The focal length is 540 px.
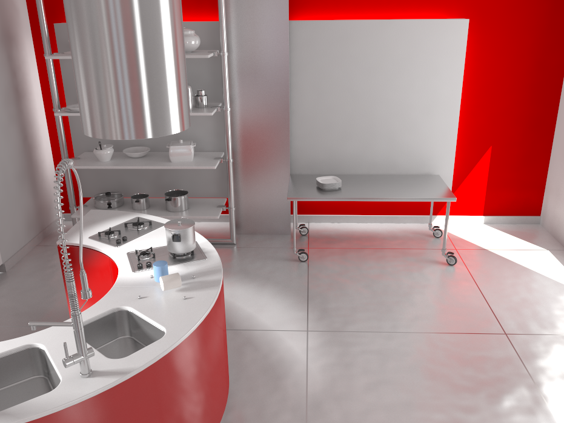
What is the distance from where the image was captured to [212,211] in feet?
17.7

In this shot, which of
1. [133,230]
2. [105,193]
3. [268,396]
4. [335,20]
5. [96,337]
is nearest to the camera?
[96,337]

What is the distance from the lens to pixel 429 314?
14.2 ft

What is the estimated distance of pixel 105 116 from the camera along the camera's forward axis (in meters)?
2.99

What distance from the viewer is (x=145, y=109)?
2.99 m

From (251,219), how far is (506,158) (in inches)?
112

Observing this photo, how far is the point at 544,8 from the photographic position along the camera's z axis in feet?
17.2

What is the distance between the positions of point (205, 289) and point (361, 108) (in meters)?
3.08

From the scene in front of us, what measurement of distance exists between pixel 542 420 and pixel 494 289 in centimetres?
160

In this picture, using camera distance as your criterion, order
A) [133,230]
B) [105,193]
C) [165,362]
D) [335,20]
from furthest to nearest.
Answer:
1. [105,193]
2. [335,20]
3. [133,230]
4. [165,362]

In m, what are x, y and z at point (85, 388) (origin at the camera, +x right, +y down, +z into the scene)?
(-0.81, 0.73, 2.23)

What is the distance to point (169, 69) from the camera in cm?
301

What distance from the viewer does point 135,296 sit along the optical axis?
115 inches

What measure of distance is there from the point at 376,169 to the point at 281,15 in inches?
71.4

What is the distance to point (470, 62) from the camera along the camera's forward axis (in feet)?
17.9

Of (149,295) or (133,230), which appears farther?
(133,230)

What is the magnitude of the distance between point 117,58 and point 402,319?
286 cm

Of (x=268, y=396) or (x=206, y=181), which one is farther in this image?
(x=206, y=181)

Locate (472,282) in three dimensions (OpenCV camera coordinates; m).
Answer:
(1.71, 0.64, 4.81)

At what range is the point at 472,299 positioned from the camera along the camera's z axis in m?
4.54

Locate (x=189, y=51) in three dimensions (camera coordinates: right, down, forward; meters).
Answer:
(-0.85, -1.47, 4.93)

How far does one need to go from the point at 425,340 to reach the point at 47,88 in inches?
182

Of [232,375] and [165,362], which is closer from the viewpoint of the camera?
[165,362]
